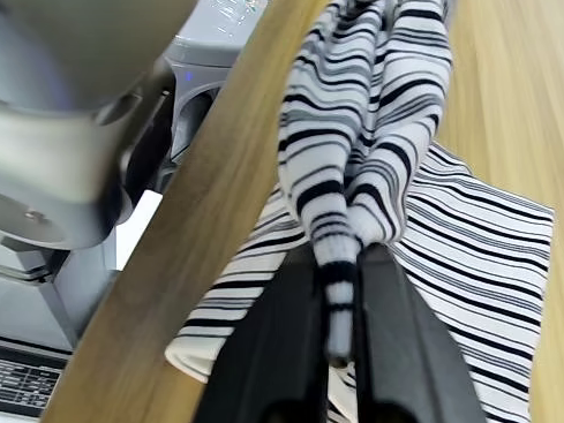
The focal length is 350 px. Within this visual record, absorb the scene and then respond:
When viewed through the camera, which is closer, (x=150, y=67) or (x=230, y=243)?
(x=150, y=67)

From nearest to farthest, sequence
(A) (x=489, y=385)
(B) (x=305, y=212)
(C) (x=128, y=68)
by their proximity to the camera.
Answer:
(B) (x=305, y=212) < (C) (x=128, y=68) < (A) (x=489, y=385)

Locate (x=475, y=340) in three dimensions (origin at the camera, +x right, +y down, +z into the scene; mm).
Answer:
(104, 69, 180)

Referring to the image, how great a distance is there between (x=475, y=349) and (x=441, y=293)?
33 mm

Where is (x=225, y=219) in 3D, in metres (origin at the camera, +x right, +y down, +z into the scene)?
(-0.028, 0.004, 0.180)

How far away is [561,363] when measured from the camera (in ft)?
0.720

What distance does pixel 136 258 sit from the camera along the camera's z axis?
15.4cm

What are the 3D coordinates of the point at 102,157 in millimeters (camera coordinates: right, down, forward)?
(-79, -24, 163)

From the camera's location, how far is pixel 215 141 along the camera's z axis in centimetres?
20.2

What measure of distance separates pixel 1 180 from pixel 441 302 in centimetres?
21.6

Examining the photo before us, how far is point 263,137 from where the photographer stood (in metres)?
0.217

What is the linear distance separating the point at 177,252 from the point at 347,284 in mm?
109

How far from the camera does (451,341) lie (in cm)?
6.2

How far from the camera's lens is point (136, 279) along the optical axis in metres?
0.151

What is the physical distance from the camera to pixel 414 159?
4.01 inches

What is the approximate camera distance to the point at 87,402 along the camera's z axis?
12.6 centimetres

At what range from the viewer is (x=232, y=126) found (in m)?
0.212

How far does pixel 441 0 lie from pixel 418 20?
2.1cm

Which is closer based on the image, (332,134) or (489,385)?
(332,134)

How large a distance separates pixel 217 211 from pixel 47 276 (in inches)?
6.50

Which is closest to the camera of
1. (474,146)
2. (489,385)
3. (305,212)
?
(305,212)

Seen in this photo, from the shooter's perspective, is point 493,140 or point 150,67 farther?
point 493,140

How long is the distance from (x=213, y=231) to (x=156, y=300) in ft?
0.136
